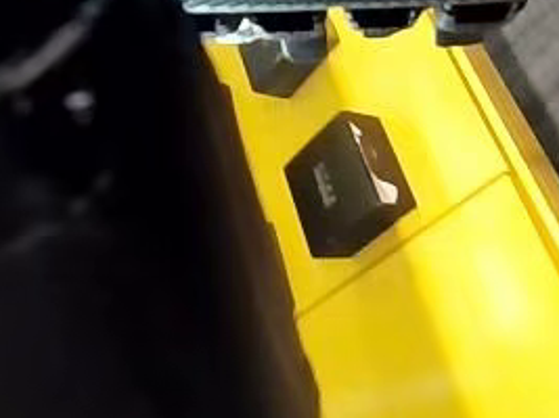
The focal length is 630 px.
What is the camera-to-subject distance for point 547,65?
707 mm

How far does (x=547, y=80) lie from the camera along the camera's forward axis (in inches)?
27.83

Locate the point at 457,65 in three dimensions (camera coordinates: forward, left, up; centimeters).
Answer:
(54.0, -15.5, 12.5)

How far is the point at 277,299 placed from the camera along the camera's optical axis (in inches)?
2.82

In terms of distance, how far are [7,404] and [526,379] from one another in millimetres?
509

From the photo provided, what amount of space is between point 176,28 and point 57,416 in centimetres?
3.4

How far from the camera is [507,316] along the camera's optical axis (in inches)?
19.96

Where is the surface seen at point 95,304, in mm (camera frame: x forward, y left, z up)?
(43, 12, -6)

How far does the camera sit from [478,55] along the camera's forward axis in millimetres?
553

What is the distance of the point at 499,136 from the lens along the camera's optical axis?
1.685 ft

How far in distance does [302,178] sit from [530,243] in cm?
22.1

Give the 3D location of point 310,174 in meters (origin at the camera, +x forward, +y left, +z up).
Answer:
(0.614, -0.031, 0.034)

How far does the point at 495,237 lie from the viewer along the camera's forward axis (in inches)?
20.25

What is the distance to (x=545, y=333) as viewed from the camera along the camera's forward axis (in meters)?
0.485

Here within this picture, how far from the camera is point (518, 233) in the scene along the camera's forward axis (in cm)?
50.1
